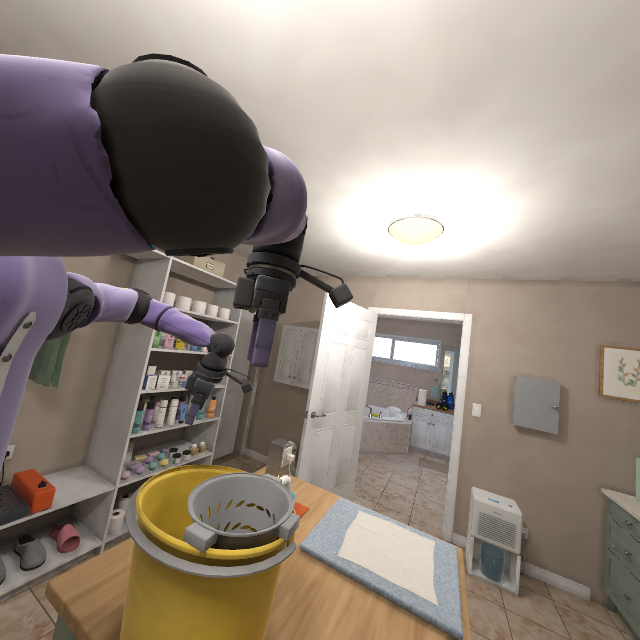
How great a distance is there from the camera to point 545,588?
78.27 inches

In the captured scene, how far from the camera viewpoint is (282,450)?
47.32 inches

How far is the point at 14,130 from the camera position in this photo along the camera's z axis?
0.283 ft

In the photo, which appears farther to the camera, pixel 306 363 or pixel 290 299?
pixel 290 299

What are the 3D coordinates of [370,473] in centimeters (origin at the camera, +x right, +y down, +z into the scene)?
(68.1, 206.9, 349.7)

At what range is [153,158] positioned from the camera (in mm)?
96

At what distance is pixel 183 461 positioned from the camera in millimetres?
2174

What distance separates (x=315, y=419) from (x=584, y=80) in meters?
2.347

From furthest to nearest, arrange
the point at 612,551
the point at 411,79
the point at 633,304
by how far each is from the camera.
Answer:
the point at 633,304 > the point at 612,551 > the point at 411,79

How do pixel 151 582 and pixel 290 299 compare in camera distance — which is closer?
pixel 151 582

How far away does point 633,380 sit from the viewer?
6.651 feet

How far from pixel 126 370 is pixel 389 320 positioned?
4934 mm

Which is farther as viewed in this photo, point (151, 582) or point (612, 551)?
point (612, 551)

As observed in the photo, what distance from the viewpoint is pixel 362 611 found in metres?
0.656

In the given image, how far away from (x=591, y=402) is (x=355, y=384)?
1940 millimetres

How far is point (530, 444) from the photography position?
2239 mm

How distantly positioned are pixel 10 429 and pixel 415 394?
5.699 metres

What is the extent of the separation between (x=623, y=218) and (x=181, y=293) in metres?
3.156

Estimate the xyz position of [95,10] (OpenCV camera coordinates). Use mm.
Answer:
(-734, -1011, 848)

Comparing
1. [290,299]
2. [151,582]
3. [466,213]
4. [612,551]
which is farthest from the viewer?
[290,299]

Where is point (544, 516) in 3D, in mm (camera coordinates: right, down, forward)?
(1838, 1608, 2123)

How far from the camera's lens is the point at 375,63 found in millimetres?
869

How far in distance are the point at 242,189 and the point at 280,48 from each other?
114.1cm
